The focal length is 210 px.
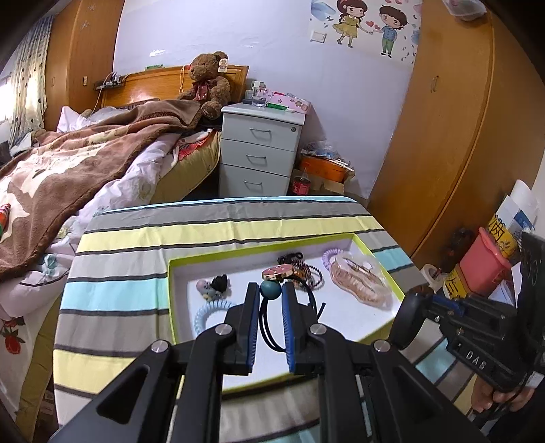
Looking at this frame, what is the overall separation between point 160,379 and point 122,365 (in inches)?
6.70

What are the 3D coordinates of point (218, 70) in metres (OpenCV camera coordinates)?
(-0.282, -0.907, 0.871)

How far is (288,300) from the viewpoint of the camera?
0.101 metres

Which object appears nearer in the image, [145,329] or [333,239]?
[145,329]

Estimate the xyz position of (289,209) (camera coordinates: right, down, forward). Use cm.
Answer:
(3.8, -4.7, 39.4)

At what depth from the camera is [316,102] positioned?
1.144m

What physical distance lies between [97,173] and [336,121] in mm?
1343

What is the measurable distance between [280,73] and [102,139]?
3.674 ft

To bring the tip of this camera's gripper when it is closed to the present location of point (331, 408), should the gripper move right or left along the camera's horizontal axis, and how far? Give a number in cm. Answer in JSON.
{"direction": "right", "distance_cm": 1.7}

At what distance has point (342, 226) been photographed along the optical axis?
38.6 centimetres

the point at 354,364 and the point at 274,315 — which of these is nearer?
the point at 354,364

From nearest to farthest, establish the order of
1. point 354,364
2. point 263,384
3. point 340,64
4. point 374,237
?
point 354,364, point 263,384, point 374,237, point 340,64

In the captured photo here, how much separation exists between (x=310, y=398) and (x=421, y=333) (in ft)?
0.643

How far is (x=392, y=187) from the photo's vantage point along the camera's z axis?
1068 mm

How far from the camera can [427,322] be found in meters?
0.238

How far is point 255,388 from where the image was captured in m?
0.160

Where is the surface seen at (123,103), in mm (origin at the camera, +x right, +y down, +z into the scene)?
(-1261, -1135, 1215)

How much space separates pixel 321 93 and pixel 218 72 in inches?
25.69

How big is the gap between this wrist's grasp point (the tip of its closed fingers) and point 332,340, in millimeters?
65

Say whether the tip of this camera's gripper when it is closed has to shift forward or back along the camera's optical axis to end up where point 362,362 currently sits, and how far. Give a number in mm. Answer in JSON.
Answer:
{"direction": "back", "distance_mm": 69}

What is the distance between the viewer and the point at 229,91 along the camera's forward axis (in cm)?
95.5

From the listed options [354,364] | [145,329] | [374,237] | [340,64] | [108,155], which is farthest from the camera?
[340,64]

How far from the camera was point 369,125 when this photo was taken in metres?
1.160

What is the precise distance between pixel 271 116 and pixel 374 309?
893 mm

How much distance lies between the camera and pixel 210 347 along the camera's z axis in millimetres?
65

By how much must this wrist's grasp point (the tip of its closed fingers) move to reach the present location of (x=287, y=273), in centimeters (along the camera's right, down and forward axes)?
(1.2, -0.9, 0.3)

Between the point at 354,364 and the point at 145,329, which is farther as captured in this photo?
the point at 145,329
